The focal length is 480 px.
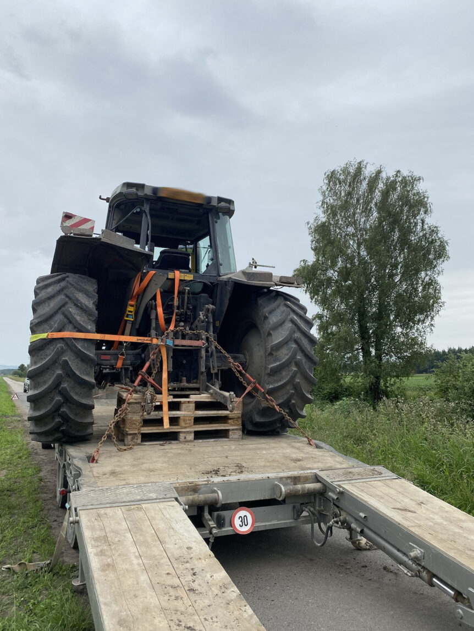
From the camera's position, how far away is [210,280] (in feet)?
16.6

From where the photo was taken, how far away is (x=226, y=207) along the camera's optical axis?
537 centimetres

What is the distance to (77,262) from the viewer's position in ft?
14.6

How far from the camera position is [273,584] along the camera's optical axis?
295cm

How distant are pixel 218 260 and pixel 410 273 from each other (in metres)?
16.8

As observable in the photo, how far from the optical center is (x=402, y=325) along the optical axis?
2033 cm

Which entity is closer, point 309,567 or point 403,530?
point 403,530

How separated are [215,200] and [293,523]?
3.50 meters

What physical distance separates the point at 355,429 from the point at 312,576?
4735 millimetres

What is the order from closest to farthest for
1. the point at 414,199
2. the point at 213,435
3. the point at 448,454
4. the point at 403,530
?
the point at 403,530
the point at 213,435
the point at 448,454
the point at 414,199

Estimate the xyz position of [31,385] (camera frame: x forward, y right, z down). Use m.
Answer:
(3.71, -1.58, 0.54)

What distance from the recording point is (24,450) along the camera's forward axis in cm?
709

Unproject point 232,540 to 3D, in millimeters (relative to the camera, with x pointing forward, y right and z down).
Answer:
(3686, -36, 1725)

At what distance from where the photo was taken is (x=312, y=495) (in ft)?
10.3

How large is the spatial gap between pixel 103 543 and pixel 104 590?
0.31 meters

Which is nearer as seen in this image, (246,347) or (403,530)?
(403,530)

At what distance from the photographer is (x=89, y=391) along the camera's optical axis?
374cm

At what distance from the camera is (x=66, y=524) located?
2.57 meters

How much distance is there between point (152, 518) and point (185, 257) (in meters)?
3.66

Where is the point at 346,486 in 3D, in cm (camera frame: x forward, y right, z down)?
(292, 66, 104)

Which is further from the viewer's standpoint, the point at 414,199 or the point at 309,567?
the point at 414,199

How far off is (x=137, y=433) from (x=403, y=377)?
18.2 metres

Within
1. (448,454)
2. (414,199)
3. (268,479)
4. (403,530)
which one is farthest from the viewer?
(414,199)
